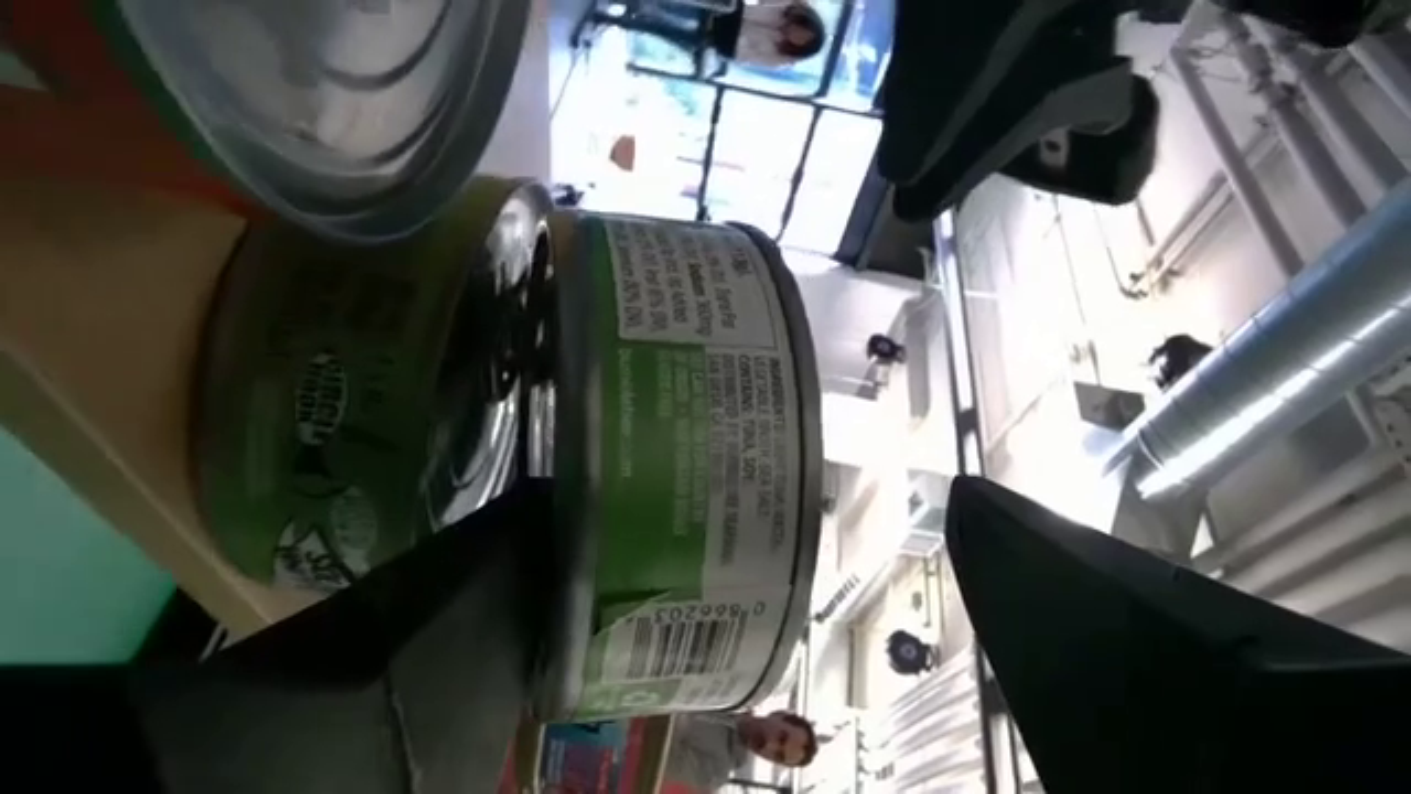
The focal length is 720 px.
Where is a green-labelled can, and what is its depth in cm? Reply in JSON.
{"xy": [688, 433], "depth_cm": 9.5}
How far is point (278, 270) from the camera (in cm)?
10.1
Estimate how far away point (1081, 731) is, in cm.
7.7
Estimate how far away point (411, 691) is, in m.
0.06
